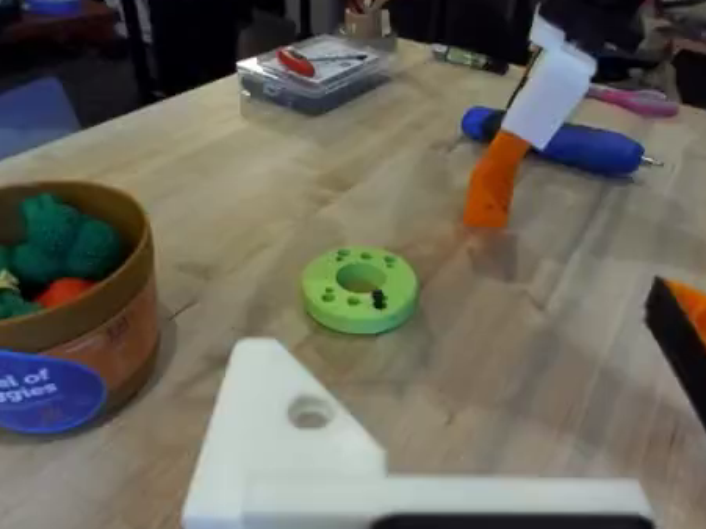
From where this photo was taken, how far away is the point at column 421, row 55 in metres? 0.948
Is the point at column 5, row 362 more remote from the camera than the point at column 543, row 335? no
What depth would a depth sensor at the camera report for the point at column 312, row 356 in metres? 0.393
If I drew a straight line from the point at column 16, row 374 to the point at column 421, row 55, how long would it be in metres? 0.820
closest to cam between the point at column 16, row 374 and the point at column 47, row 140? point at column 16, row 374
